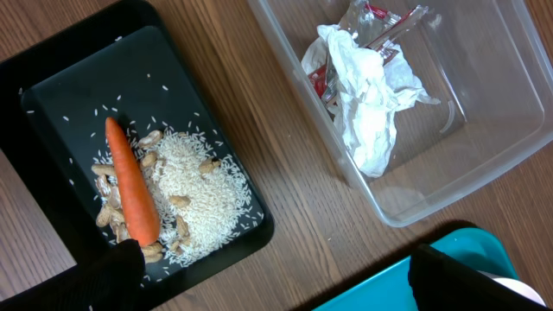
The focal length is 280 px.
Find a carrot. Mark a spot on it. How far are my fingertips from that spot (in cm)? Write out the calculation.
Where the fingertips would meet: pixel (275, 255), depth ≈ 9.5 cm
Carrot: pixel (136, 201), depth ≈ 28.1 cm
Ahead = object depth - fingertip depth = 28.1 - 9.5 = 18.6 cm
Right of the fingertips ≈ -14.1 cm
Down from the fingertips ≈ 1.2 cm
Total distance = √(ahead² + right² + down²) = √(18.6² + (-14.1)² + 1.2²) = 23.4 cm
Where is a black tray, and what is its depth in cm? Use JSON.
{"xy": [67, 77], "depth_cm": 29.1}
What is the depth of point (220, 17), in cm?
30.0
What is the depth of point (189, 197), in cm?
30.1
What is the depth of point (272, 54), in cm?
30.7
